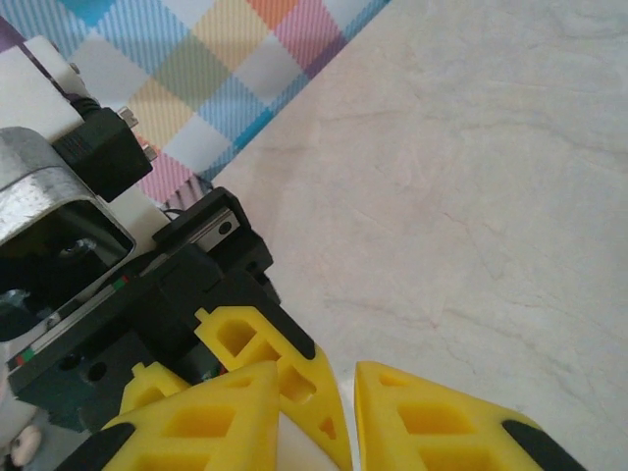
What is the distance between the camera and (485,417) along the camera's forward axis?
2.51 inches

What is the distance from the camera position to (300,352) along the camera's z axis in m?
0.120

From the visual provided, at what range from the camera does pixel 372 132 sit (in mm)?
490

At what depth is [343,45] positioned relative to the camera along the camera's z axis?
25.90 inches

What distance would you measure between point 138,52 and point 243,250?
19.79 inches

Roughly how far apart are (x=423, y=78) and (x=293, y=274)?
29.1 centimetres

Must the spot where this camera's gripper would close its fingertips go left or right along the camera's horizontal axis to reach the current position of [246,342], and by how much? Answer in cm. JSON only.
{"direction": "left", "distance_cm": 2.2}

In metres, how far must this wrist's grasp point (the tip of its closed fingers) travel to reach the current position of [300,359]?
0.026

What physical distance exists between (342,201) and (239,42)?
1.023 feet

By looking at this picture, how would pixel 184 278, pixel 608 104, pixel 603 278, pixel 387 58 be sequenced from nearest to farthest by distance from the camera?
pixel 184 278, pixel 603 278, pixel 608 104, pixel 387 58

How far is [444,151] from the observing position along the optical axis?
41.8cm

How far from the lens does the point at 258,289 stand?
126 mm

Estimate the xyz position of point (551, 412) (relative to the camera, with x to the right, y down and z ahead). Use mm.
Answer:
(177, 128, 279)

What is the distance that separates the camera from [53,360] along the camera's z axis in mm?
117

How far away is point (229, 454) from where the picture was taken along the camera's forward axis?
0.181 feet

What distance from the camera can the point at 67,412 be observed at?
13.0 centimetres

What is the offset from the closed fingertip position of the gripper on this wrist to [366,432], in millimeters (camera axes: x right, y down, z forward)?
(10, 4, -16)

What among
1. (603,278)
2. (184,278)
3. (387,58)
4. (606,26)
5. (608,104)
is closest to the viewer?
(184,278)

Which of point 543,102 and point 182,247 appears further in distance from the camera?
point 543,102

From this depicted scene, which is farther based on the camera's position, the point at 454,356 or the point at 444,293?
the point at 444,293

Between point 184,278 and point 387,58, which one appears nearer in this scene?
point 184,278

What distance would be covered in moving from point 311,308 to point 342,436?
1.065 ft

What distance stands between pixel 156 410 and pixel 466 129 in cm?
42.4

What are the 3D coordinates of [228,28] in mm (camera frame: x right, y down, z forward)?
(-119, -305, 562)

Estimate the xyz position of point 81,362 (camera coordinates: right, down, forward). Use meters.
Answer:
(-0.073, 0.040, 0.122)

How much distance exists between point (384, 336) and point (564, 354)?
0.148m

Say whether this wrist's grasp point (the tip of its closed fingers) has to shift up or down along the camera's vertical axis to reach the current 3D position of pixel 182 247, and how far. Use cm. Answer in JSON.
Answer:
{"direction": "up", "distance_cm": 3.1}
